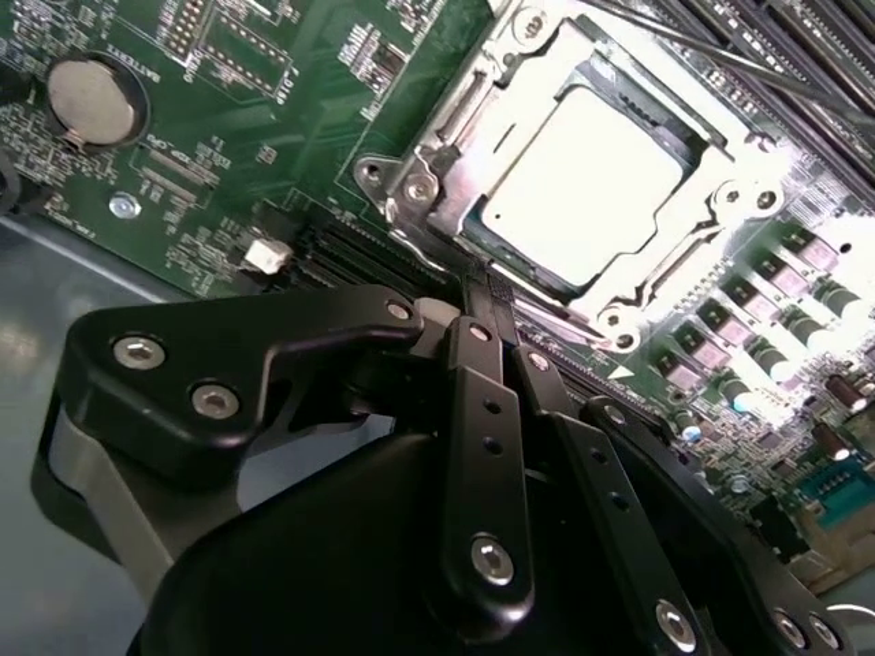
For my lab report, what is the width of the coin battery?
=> approx. 2 cm
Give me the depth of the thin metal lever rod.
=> approx. 13 cm
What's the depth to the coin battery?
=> approx. 13 cm
